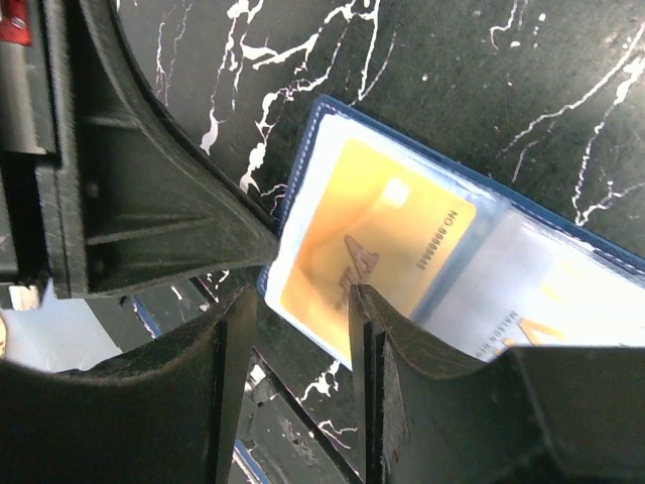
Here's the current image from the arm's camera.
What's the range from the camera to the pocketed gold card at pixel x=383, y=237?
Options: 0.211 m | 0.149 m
0.149 m
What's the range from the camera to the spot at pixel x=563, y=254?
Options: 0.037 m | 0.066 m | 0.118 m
0.118 m
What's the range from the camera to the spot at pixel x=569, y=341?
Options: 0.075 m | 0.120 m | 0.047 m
0.120 m
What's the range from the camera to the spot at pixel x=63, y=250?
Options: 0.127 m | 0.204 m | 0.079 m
0.127 m
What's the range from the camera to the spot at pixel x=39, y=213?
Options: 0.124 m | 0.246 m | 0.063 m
0.124 m
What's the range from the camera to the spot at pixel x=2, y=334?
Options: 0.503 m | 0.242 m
0.503 m
